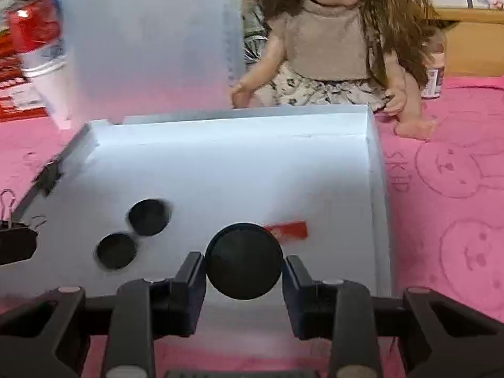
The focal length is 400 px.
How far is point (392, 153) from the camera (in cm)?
34.4
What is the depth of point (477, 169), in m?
0.31
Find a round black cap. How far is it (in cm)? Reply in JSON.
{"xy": [244, 261], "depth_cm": 14.4}
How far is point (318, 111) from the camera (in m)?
0.36
